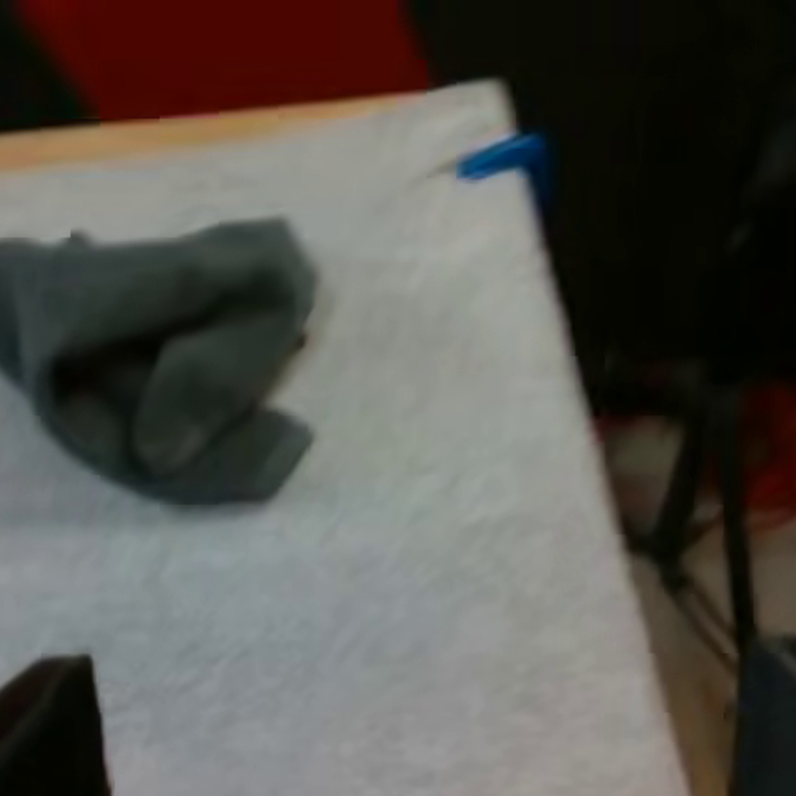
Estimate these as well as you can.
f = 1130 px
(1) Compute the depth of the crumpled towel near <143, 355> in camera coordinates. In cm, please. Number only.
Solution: 54.3
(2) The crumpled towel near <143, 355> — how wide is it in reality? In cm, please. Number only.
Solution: 14.2
